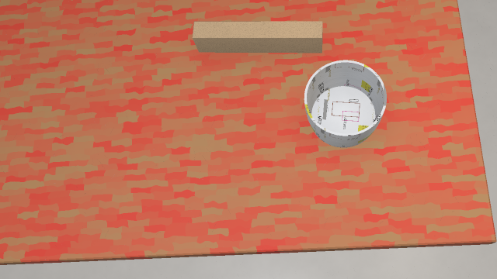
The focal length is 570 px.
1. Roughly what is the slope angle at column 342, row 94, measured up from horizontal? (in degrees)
~0°
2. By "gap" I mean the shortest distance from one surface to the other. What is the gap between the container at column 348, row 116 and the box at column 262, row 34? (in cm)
~5.2 cm
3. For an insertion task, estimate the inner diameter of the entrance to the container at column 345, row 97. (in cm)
~10.3 cm
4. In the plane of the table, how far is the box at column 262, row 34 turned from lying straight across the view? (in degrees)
~4°
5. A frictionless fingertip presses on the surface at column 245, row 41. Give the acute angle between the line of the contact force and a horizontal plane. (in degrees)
~1°
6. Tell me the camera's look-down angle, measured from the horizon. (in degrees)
~71°
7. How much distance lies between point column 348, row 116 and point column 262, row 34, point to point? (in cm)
~17.3 cm
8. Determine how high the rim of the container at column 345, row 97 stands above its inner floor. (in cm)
~7.0 cm
